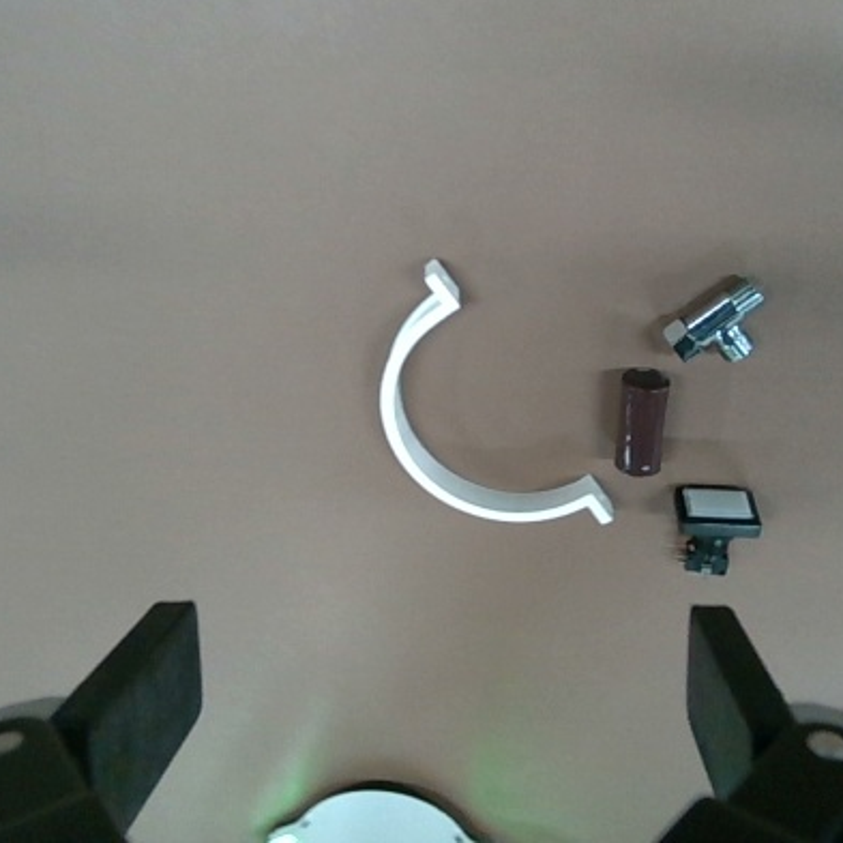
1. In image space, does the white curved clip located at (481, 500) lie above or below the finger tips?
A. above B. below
A
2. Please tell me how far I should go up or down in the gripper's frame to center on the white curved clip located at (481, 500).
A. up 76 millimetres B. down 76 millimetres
B
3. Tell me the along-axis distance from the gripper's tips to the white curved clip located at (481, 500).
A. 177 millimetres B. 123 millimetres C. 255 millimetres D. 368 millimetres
D
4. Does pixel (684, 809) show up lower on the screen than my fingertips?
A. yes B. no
A
